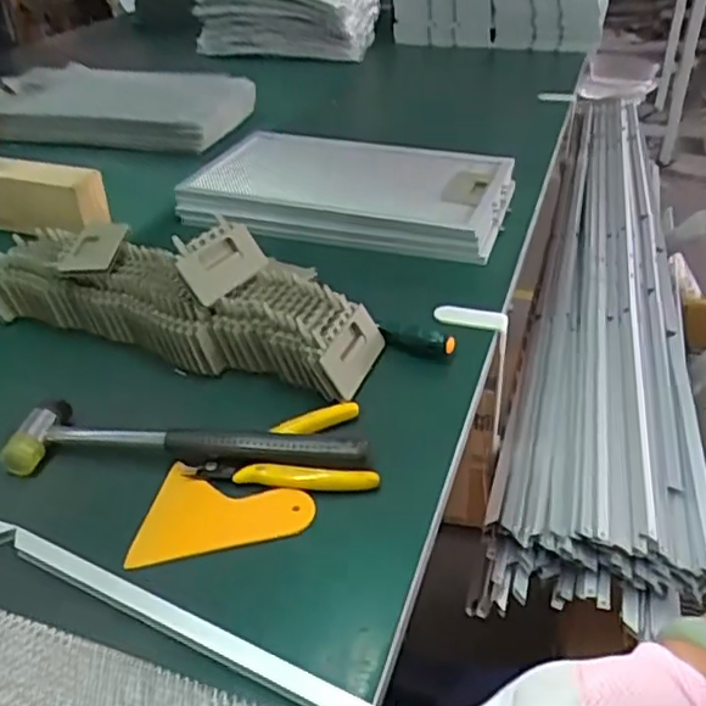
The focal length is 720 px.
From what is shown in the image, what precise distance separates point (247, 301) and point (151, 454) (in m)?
0.142

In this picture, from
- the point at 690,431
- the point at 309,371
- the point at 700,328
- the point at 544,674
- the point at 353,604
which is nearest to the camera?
the point at 544,674

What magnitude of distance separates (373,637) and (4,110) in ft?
3.210

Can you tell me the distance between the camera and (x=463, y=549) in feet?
4.122

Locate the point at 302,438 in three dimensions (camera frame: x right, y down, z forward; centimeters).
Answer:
(-3.2, 5.5, 45.9)

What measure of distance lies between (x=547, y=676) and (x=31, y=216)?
27.51 inches

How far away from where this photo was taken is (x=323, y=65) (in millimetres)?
1572

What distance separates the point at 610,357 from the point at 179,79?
30.25 inches

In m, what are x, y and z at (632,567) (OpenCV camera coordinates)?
(0.221, 0.170, 0.568)

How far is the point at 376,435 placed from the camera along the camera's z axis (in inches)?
19.54

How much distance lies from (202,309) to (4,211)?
380 millimetres

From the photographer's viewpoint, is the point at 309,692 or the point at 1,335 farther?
the point at 1,335

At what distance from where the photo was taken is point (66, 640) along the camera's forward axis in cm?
35.7

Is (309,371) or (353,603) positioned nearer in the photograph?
(353,603)

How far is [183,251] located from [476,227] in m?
0.307

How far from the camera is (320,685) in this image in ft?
1.120

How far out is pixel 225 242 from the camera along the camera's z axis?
573 mm

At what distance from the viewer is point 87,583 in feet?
1.292

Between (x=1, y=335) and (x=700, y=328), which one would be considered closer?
(x=1, y=335)

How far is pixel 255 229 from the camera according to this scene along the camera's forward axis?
2.515ft

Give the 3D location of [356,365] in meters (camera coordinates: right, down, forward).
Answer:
(0.002, 0.010, 0.541)

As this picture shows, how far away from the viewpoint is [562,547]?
577 mm

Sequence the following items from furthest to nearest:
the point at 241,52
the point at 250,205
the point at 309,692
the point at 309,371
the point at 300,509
the point at 241,52 → the point at 250,205 → the point at 309,371 → the point at 300,509 → the point at 309,692
